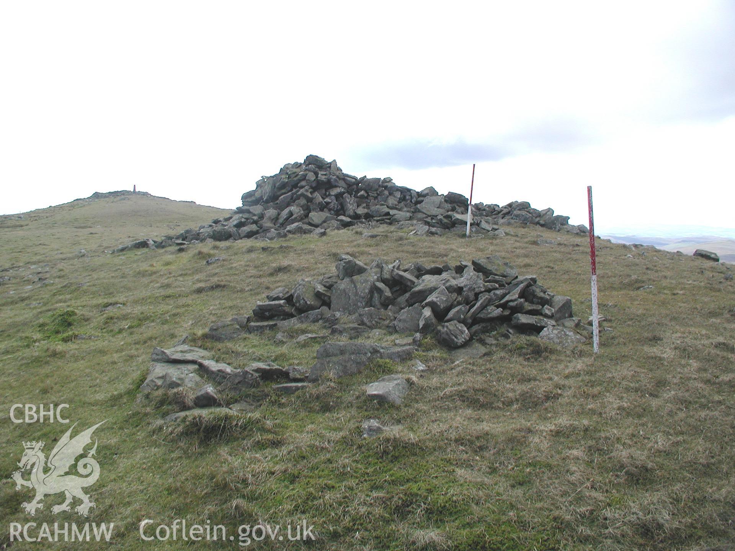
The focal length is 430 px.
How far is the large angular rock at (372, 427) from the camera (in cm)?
546.9
